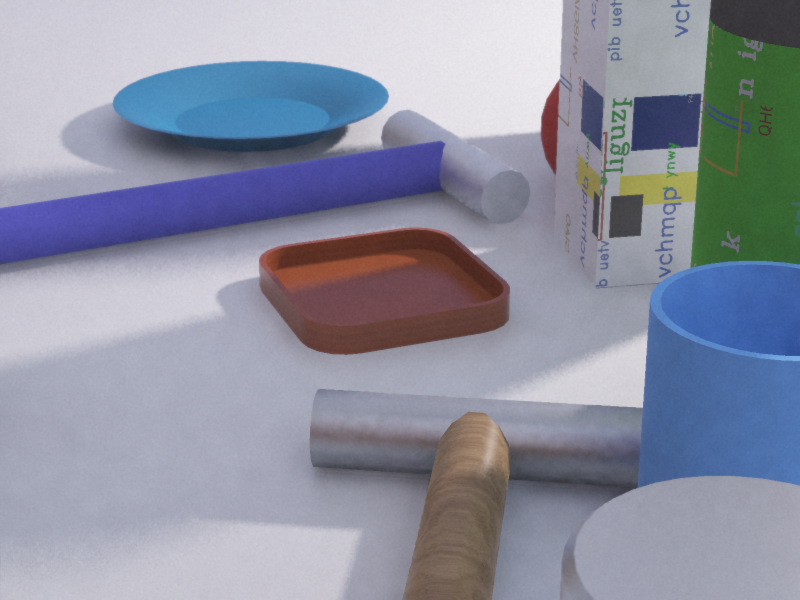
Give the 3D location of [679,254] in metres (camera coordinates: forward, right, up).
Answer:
(0.695, 0.121, 0.020)

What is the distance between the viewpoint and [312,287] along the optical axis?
0.689m

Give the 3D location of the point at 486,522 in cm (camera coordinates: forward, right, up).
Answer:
(47.7, 2.6, -6.6)

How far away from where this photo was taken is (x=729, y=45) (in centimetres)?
49.7

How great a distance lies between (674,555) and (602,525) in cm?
1.5

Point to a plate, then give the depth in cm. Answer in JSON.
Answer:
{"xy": [251, 103], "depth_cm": 93.8}

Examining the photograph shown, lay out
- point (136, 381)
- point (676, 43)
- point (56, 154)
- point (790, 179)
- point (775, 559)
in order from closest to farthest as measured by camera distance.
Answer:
point (775, 559) < point (790, 179) < point (136, 381) < point (676, 43) < point (56, 154)

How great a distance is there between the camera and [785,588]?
26.2 cm

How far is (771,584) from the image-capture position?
0.862 feet

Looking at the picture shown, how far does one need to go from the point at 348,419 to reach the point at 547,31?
2.057 feet

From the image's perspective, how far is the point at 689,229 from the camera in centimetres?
69.1

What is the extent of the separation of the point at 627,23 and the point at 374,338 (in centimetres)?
16.3

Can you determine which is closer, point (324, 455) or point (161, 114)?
point (324, 455)

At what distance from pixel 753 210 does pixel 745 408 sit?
0.095 metres

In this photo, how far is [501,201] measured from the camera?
2.500 ft

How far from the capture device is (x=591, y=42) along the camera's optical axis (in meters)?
0.672

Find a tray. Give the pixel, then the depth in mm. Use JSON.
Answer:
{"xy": [382, 290], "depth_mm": 686}

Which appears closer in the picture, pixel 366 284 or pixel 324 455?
pixel 324 455

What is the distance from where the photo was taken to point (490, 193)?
758 millimetres
